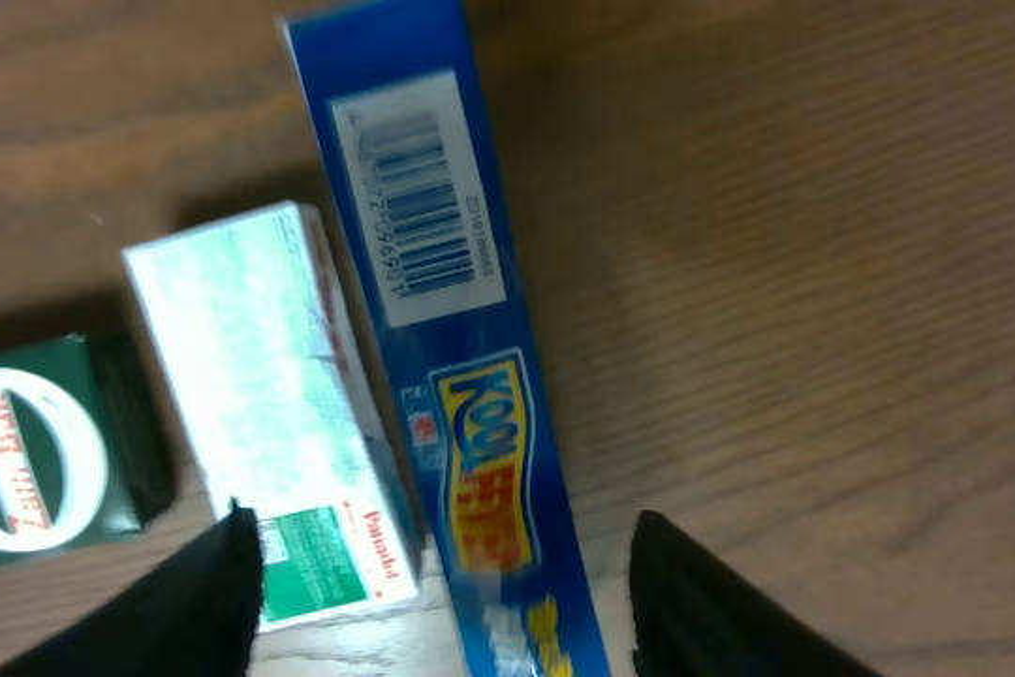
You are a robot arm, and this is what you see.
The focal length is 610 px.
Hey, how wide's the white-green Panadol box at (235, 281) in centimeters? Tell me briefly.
The white-green Panadol box at (235, 281) measures 5.3 cm across.
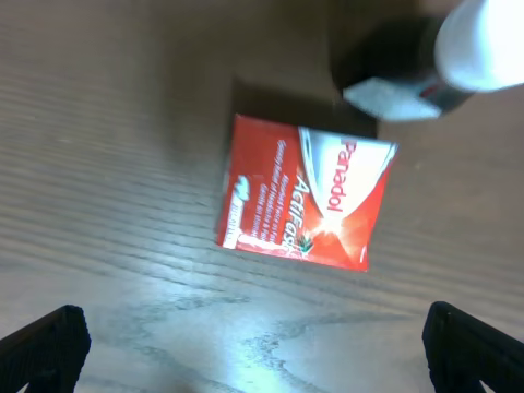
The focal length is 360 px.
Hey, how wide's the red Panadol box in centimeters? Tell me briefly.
The red Panadol box measures 8.2 cm across.
